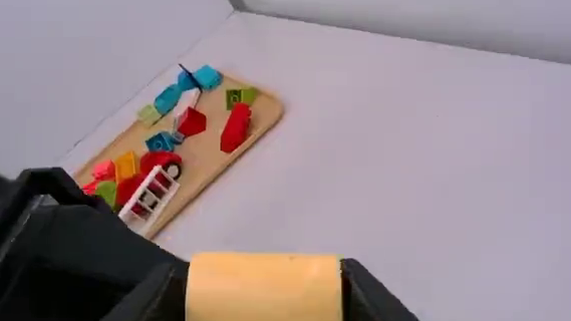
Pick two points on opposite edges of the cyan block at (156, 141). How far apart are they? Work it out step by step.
Physical size: about 4.1 cm
Edge pixels: (146, 141), (173, 141)
Size in pixels = 173 - 146 = 27 px
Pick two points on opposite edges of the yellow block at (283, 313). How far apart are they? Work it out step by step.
Physical size: about 3.2 cm
Edge pixels: (186, 313), (341, 313)
Size in pixels = 341 - 186 = 155 px
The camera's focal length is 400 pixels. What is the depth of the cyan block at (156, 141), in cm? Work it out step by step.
Depth = focal length * physical size / size in pixels = 400 * 4.1 / 27 = 60.7 cm
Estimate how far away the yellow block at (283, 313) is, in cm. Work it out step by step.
Depth = focal length * physical size / size in pixels = 400 * 3.2 / 155 = 8.3 cm
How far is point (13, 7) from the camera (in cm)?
66.0
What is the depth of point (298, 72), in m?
0.585
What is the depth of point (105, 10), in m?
0.739
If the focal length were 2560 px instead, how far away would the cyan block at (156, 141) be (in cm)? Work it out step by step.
Depth = focal length * physical size / size in pixels = 2560 * 4.1 / 27 = 388.7 cm
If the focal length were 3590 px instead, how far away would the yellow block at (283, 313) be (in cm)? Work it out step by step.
Depth = focal length * physical size / size in pixels = 3590 * 3.2 / 155 = 74.1 cm
